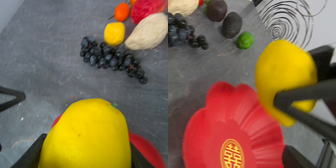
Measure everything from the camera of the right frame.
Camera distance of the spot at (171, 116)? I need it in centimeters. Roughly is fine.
21 cm
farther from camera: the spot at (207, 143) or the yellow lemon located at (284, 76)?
the spot at (207, 143)
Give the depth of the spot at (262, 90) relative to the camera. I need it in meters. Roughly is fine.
0.16 m
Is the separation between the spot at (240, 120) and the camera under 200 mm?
no
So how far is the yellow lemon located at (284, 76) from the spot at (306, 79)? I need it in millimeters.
21 mm
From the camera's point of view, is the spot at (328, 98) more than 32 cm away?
no
